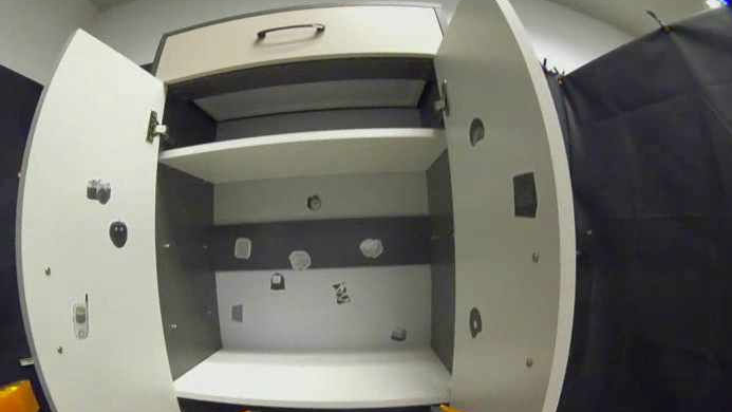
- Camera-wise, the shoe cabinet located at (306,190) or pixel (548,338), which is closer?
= pixel (548,338)
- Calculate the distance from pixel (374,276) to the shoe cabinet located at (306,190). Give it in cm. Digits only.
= 27.1
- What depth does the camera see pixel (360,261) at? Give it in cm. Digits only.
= 75.0
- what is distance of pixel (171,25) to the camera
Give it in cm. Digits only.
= 108.5
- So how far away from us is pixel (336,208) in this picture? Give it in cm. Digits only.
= 77.2
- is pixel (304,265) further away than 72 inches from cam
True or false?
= False
